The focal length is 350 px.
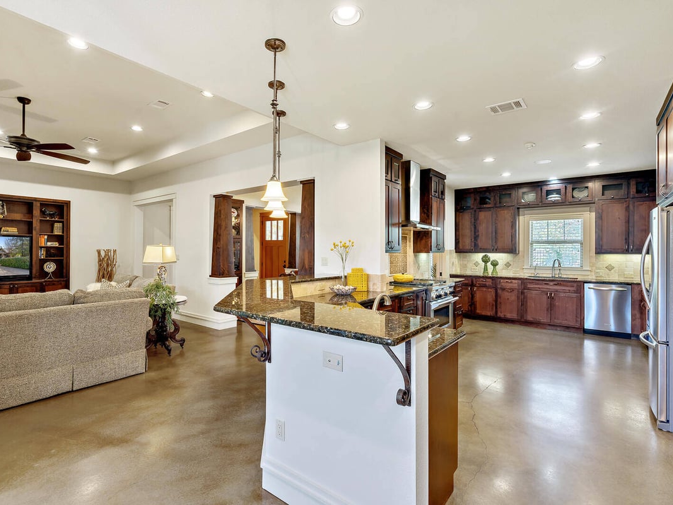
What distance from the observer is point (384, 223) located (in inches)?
167

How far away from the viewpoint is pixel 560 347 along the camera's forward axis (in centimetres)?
508

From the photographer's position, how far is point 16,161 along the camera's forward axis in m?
5.96

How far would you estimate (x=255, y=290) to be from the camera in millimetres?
2710

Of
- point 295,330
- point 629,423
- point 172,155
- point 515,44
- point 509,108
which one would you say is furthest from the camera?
point 172,155

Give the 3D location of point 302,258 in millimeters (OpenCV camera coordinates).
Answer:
(-482, 84, 4839)

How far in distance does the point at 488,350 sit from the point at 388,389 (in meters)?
3.88

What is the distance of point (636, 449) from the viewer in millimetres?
2480

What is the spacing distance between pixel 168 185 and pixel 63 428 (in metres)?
4.97

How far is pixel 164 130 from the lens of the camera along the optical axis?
5025 mm

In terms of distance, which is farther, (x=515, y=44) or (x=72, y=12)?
(x=515, y=44)

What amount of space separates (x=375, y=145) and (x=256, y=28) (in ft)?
7.51

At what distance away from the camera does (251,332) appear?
5.62 m

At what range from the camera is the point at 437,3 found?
193 centimetres

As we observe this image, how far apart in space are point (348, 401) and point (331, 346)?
264 mm

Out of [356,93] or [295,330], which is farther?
[356,93]

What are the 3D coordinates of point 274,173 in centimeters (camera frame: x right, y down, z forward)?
(-49, -63, 273)

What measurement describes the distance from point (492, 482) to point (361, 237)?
2767 mm

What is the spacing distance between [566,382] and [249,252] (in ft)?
20.9

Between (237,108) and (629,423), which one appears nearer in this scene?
(629,423)

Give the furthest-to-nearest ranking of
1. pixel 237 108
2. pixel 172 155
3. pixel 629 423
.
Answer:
pixel 172 155 → pixel 237 108 → pixel 629 423

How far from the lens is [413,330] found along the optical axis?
137 centimetres

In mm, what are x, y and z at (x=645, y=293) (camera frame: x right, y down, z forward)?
(2605, 344, 3017)
